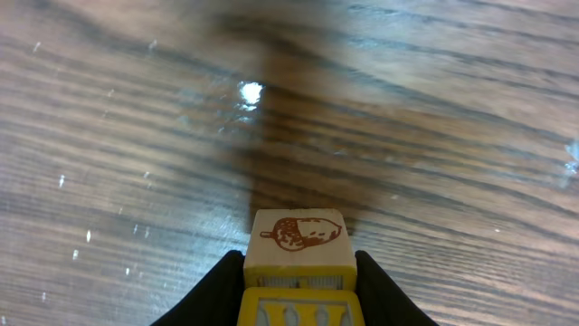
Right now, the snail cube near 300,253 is 1.7 centimetres from the gripper tips.
